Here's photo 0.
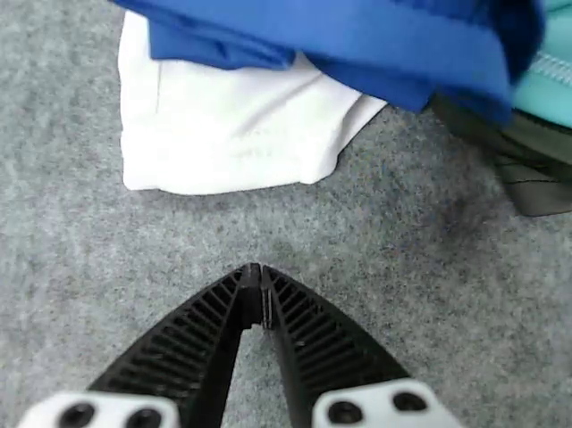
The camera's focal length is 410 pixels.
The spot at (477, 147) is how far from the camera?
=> 138 millimeters.
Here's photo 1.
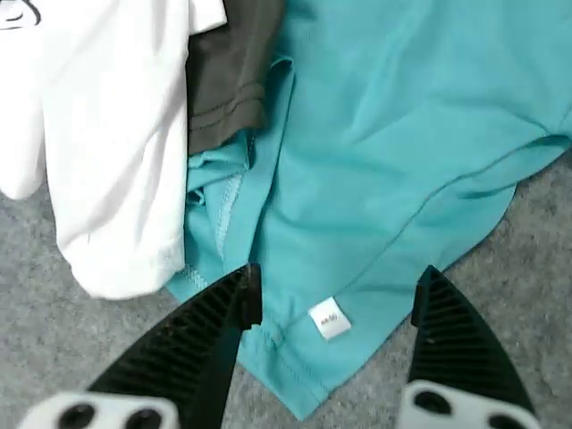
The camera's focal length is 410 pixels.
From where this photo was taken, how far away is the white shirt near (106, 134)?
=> 202 millimeters.
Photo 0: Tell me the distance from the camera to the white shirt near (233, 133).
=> 137 millimeters.
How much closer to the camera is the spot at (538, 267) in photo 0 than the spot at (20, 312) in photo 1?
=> 87 millimeters.
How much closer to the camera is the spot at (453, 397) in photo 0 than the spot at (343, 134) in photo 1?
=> 71 millimeters.
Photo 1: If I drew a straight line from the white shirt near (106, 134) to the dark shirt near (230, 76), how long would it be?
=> 68 millimeters.
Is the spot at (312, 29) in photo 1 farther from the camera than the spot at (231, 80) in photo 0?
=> Yes.
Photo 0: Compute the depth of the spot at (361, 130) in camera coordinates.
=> 140 millimeters.
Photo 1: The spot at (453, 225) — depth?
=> 195 millimeters.
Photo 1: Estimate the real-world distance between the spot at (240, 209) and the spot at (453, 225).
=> 104 millimeters.
